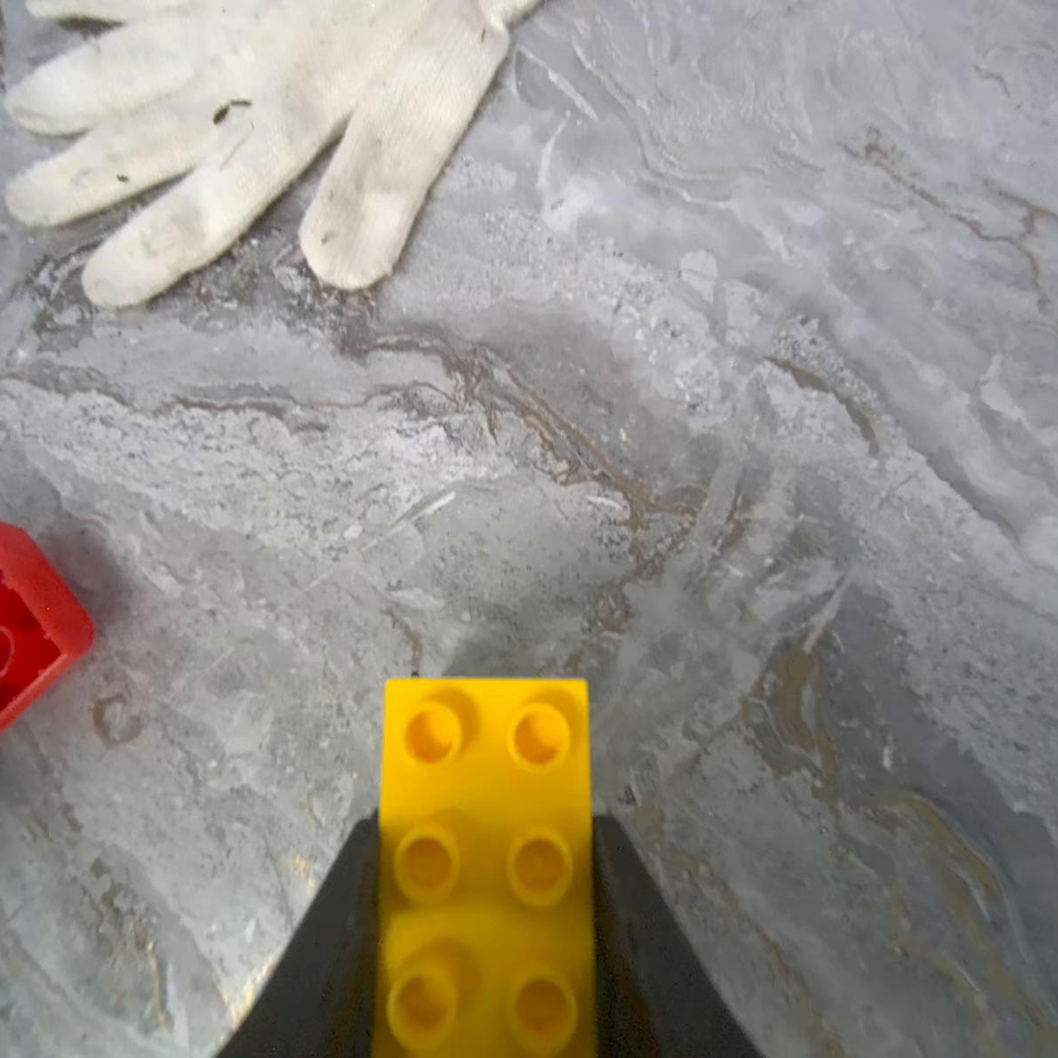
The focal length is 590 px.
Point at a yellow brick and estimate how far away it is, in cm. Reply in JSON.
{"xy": [485, 894], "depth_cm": 8.3}
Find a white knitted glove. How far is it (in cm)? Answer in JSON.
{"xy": [220, 90], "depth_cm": 18.0}
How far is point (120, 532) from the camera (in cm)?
15.8
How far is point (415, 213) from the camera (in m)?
0.18
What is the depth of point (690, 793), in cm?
14.1
